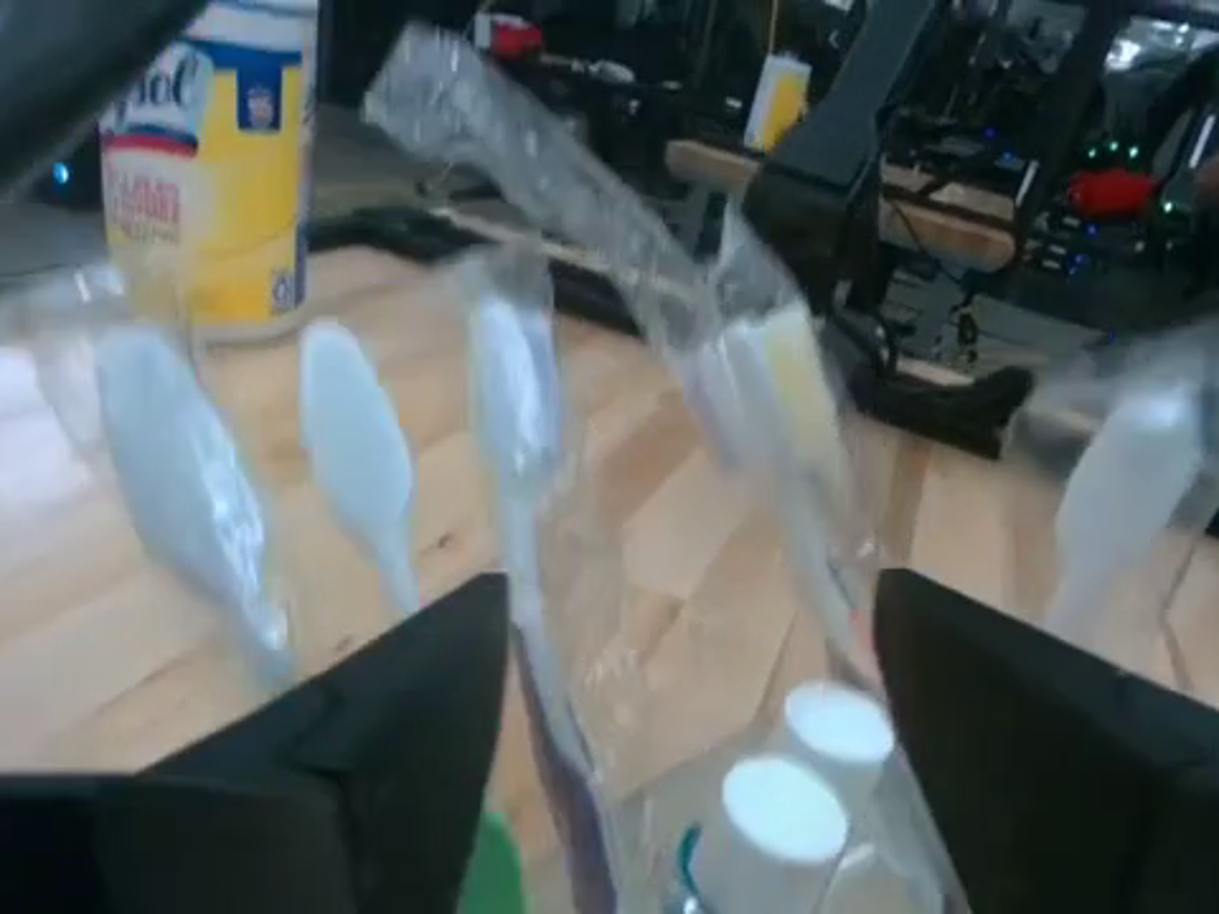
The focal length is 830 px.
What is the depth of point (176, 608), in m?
0.289
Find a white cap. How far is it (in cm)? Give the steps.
Pixel: (770, 846)
Edge pixels: (711, 817), (835, 869)
Size in pixels = sqrt((835 - 711)^2 + (869 - 817)^2) = 134 px
Actual size ≈ 2.5 cm
Distance = focal length * actual size / size in pixels = 830 * 2.5 / 134 = 15.5 cm
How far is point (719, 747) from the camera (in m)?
0.287
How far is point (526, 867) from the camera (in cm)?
23.3
